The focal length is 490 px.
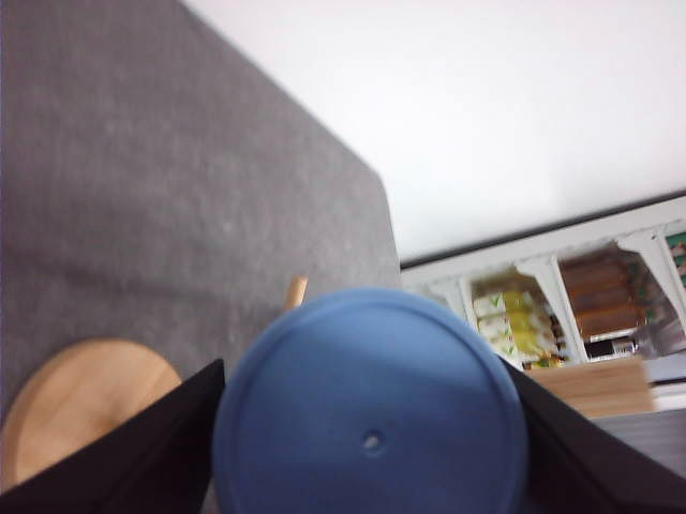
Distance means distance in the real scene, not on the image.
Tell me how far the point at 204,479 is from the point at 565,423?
77 millimetres

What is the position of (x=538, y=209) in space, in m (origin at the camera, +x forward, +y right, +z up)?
(1.453, 0.540, 0.140)

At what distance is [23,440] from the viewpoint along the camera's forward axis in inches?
11.51

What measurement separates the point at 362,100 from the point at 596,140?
1.886 ft

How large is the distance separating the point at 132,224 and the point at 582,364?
1.204ft

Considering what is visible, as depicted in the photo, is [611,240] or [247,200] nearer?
[247,200]

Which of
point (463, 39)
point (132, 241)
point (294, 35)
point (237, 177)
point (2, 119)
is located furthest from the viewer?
point (463, 39)

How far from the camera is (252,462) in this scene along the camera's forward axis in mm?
84

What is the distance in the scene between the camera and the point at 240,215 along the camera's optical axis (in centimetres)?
57.2

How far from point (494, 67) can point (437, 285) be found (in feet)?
3.473

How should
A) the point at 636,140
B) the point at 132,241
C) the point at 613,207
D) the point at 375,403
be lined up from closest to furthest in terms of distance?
the point at 375,403, the point at 132,241, the point at 636,140, the point at 613,207

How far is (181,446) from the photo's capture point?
0.096 meters

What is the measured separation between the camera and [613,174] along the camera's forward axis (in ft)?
4.135

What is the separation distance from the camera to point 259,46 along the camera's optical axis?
68.0 cm

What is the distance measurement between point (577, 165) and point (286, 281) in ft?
2.873

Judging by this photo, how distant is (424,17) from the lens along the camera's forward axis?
67.0cm

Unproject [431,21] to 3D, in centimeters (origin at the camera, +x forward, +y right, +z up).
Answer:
(68.0, 10.3, 32.6)

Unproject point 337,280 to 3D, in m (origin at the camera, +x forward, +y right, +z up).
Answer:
(0.757, -0.031, -0.037)

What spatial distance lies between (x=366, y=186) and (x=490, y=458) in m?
0.919

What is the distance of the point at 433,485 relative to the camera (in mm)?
87

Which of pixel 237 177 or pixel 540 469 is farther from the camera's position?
pixel 237 177

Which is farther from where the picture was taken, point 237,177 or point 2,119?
point 237,177

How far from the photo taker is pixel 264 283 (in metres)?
0.578
